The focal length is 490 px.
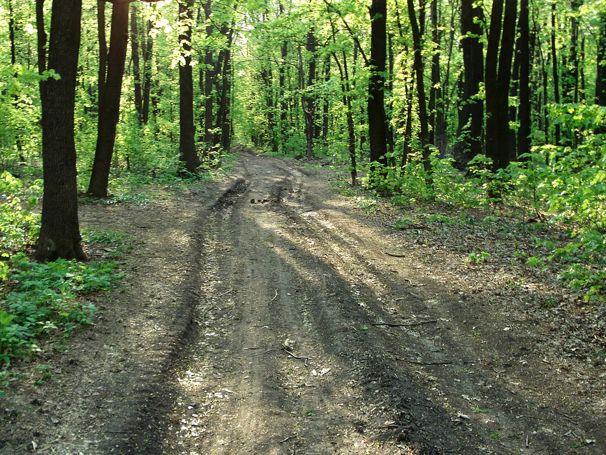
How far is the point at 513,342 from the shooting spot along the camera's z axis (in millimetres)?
6540

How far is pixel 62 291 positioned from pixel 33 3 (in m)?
14.6

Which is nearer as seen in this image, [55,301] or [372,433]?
[372,433]

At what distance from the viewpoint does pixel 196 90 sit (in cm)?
3723

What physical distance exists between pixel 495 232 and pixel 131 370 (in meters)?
8.86

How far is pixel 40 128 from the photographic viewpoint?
19658mm

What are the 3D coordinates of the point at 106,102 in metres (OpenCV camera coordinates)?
(-5.78, -3.69, 14.26)

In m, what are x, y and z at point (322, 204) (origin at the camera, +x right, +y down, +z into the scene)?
(0.65, -0.76, 16.17)

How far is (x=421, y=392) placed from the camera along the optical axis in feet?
17.4

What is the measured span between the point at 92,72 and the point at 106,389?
29.3m

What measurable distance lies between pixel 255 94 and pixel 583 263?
4128 centimetres

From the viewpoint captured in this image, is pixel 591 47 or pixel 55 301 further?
pixel 591 47

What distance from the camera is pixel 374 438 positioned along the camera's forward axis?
4.52 meters

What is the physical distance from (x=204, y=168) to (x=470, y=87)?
11.8m

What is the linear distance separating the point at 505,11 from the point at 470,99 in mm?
4301

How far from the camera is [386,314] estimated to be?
24.4 feet

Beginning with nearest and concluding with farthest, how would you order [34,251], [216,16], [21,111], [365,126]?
[34,251] < [216,16] < [21,111] < [365,126]

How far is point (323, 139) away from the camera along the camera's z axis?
36.8 meters

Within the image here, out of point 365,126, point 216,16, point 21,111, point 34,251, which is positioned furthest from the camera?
point 365,126

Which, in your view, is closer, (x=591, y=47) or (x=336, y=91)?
(x=336, y=91)

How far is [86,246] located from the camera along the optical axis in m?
9.78

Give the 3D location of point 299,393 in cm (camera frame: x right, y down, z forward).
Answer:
(-4, 179, 530)

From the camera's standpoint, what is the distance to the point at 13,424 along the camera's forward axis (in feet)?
14.1
